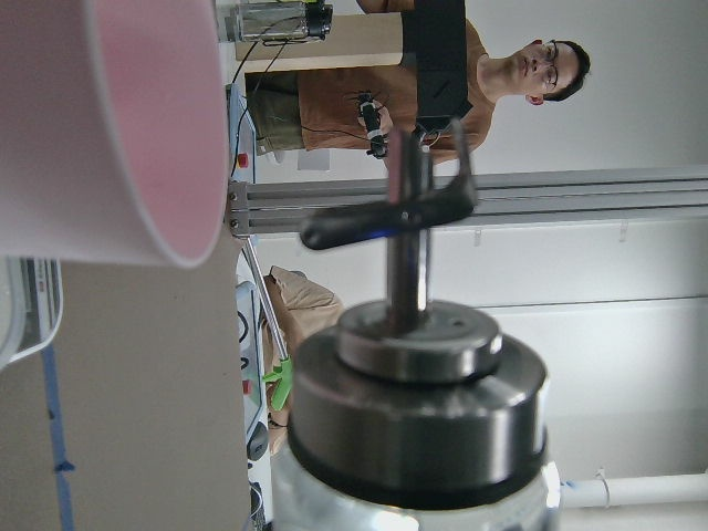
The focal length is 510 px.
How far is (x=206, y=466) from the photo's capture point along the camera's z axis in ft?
1.652

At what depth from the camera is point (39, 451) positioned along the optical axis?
24.4 centimetres

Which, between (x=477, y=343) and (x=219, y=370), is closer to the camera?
(x=477, y=343)

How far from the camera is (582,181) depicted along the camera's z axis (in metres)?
0.619

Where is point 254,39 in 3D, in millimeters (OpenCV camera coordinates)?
(-202, -451, 1028)

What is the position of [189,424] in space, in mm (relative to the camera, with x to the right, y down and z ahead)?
(-149, 144, 460)

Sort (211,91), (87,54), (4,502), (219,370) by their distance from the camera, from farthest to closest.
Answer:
(219,370)
(4,502)
(211,91)
(87,54)

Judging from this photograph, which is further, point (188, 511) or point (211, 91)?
point (188, 511)

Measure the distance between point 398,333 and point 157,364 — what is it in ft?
0.922

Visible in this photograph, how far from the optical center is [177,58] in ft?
0.429

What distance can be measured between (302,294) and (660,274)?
1950mm

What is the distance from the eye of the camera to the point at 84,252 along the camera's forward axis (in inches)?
3.57

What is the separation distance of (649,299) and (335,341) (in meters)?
2.865

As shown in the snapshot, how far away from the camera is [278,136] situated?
168.5 centimetres

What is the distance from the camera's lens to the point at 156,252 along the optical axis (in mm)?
91

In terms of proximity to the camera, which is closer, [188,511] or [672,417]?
[188,511]

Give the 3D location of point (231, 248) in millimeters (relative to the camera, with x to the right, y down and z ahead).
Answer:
(-151, -19, 624)

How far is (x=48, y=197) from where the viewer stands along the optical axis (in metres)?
0.077

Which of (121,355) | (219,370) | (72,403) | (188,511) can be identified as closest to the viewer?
(72,403)

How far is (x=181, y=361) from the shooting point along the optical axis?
1.468 feet

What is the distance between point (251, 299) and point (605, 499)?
6.883 feet

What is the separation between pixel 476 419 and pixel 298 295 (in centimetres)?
157.3

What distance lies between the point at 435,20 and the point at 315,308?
0.940 meters
